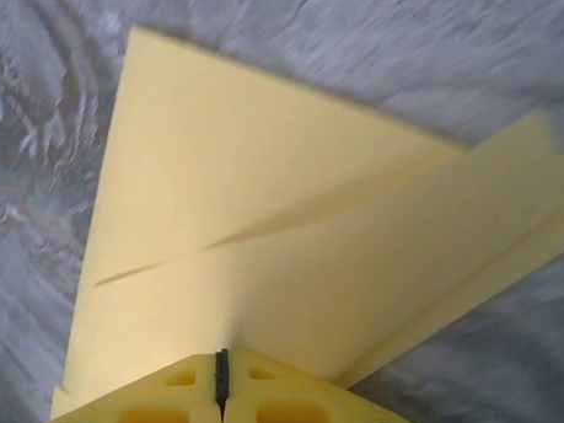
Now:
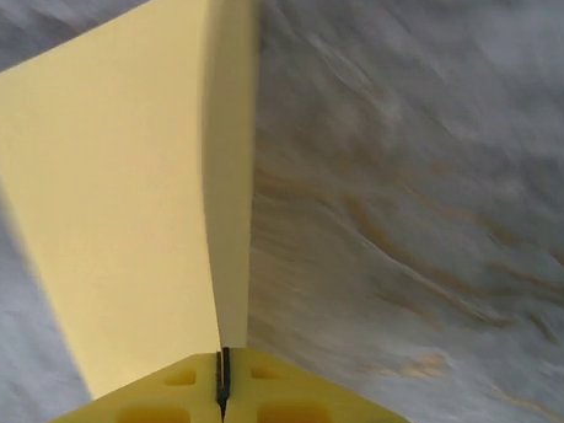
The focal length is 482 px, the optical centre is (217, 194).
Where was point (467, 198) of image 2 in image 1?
out of view
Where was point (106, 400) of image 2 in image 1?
on the gripper
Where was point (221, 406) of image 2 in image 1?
on the gripper
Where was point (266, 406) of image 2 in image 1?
on the gripper
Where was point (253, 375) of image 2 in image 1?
on the gripper
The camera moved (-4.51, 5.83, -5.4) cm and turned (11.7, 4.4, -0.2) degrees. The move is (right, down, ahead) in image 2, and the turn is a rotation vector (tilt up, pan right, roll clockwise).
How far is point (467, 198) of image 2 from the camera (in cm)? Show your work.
Match in image 1: out of view, so can't triangulate
Estimated depth ~ 12.6 cm
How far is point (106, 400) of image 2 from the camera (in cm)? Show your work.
Match in image 1: it moves with the camera, so can't triangulate
Estimated depth ~ 7.2 cm
